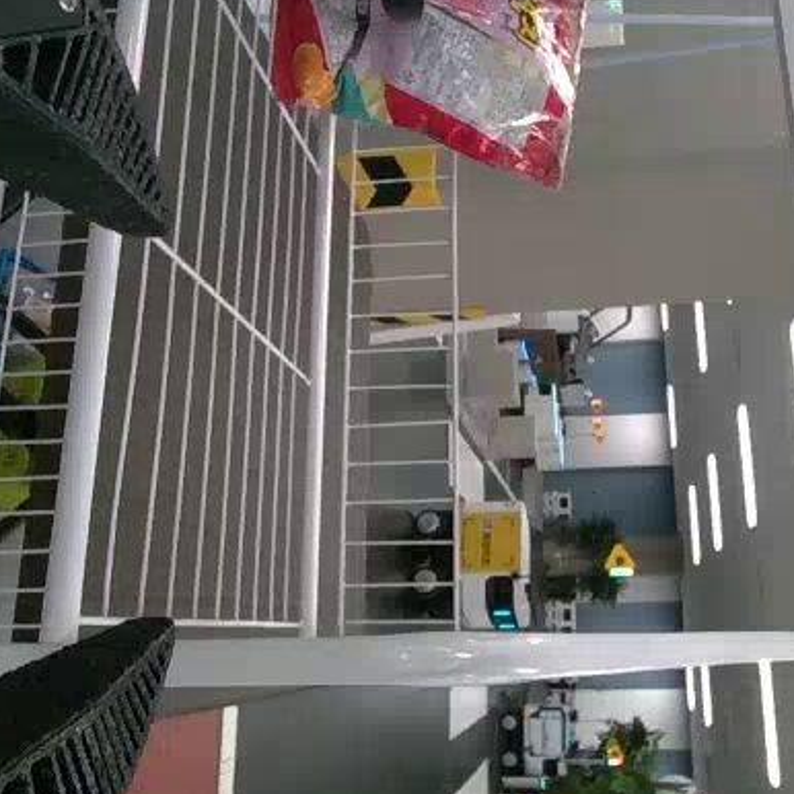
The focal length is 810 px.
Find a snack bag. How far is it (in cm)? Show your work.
Location: (480, 77)
Edge pixels: (275, 15), (575, 88)
Size in the image = √((575 - 275)² + (88 - 15)²) = 309 px
Real size ≈ 20.8 cm
Depth = focal length · real size / size in the image = 810 · 20.8 / 309 = 54.5 cm
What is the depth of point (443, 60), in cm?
53.5
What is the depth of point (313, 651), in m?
0.260
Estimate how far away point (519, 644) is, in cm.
27.0
